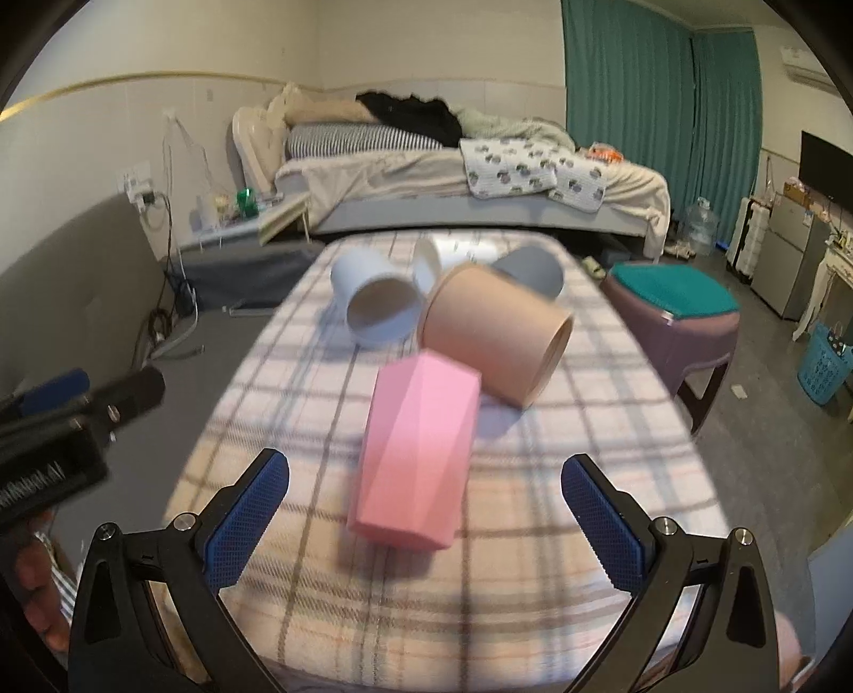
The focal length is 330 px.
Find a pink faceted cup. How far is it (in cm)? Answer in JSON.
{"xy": [419, 453], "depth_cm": 15.0}
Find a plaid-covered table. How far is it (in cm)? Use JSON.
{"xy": [560, 533], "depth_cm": 15.7}
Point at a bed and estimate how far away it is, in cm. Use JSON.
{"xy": [453, 182], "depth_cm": 128.8}
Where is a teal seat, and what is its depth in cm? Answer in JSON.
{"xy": [675, 309], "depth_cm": 41.4}
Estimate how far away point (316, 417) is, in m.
0.237
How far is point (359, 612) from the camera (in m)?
0.129
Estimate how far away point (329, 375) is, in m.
0.274
